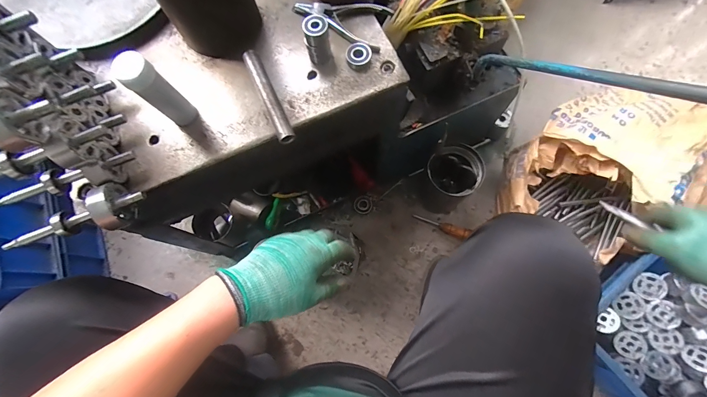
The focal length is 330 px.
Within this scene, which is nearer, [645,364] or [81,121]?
[81,121]

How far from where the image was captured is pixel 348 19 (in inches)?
18.20

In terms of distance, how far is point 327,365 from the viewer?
43.4 cm

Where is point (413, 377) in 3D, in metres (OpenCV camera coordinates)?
(0.070, 0.210, 0.382)

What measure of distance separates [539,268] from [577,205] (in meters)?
0.588

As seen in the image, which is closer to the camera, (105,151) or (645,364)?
(105,151)

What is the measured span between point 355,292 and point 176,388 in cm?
51.2

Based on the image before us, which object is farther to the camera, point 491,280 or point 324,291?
point 324,291

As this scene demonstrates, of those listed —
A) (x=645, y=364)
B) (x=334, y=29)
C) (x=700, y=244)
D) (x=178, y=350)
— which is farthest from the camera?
(x=645, y=364)

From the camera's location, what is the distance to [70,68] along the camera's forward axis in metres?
0.377

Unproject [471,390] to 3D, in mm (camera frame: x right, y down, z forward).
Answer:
(118, 191, 324)

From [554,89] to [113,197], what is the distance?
1060 mm

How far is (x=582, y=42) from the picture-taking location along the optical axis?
0.962 meters

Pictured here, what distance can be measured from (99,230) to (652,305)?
1219 mm

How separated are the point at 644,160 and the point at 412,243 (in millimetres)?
491

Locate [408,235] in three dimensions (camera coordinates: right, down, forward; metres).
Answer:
(0.138, 0.093, 0.818)

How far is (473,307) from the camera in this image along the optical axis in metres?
0.325

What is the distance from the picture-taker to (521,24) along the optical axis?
0.982 meters

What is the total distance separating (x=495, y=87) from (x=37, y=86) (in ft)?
2.228

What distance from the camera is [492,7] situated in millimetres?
561

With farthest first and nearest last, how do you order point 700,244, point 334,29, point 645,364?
point 645,364
point 334,29
point 700,244

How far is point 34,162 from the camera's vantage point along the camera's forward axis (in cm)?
33.8

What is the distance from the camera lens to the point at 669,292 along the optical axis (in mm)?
628
